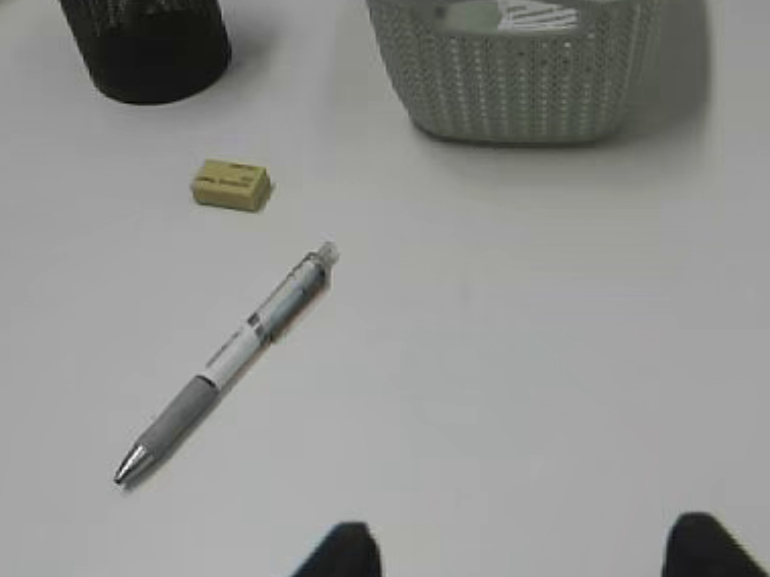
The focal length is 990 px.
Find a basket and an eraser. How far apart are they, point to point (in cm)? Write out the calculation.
Basket: at (496, 55), depth ≈ 46.9 cm
Eraser: at (226, 183), depth ≈ 49.0 cm
Gap across the image ≈ 14.4 cm
Depth gap = 49.0 - 46.9 = 2.1 cm
Distance = √(gap across the image² + depth gap²) = √(14.4² + 2.1²) = 14.6 cm
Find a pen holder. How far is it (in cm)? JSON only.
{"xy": [139, 1], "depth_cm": 50.4}
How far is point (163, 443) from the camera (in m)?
0.40
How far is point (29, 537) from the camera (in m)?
0.38
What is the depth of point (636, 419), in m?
0.41
